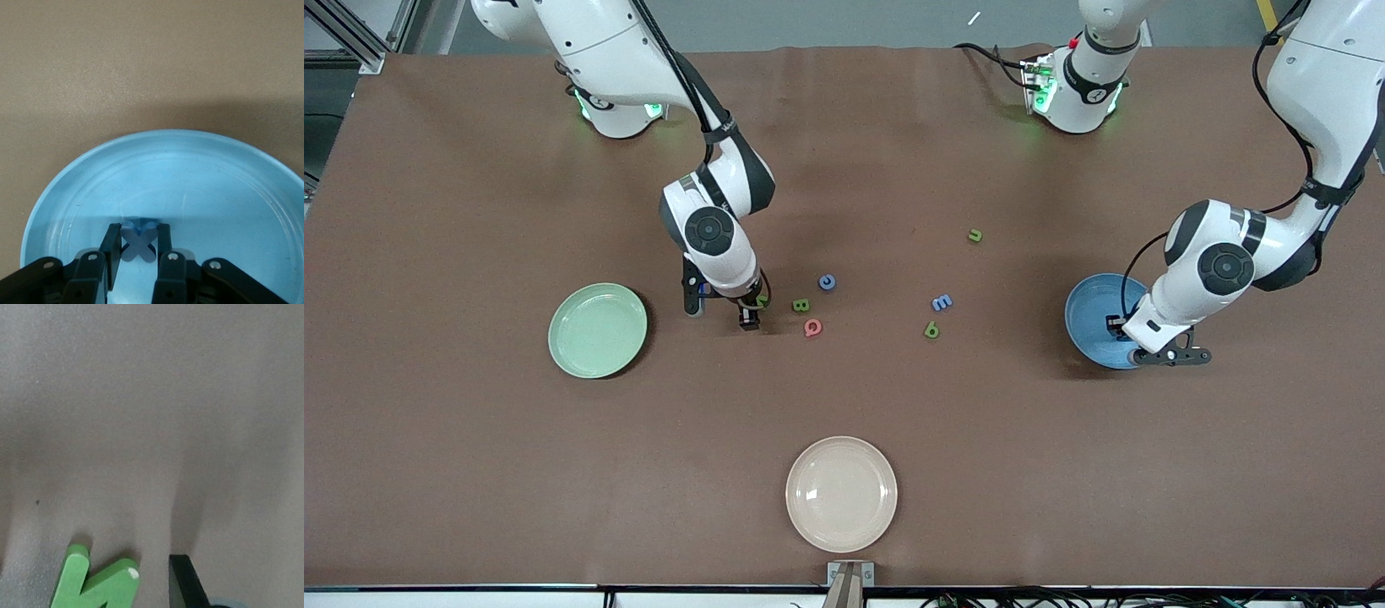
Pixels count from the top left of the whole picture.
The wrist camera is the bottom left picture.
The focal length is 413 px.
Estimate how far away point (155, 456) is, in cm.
15.9
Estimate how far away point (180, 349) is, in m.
0.155
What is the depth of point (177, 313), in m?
0.153
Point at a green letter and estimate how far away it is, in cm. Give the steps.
Location: (95, 593)
Edge pixels: (57, 583), (130, 604)
Span in pixels = sqrt((130 - 57)^2 + (604 - 583)^2) = 76 px
Physical span: about 3.0 cm
Distance = focal length * physical span / span in pixels = 413 * 3.0 / 76 = 16.3 cm
